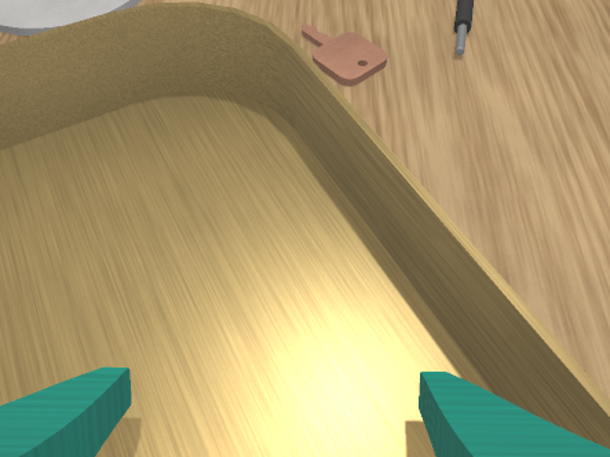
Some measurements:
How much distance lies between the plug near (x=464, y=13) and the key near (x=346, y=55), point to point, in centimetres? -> Close to 5.9 centimetres.
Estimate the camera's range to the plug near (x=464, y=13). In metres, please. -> The plug near (x=464, y=13) sits about 0.217 metres away.
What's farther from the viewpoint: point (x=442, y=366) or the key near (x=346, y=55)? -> The key near (x=346, y=55) is the more distant one.
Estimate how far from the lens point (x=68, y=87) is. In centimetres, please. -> Roughly 17.7 centimetres from the viewpoint.
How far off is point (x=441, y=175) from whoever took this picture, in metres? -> 0.173 metres from the camera.
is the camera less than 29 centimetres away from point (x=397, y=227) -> Yep.
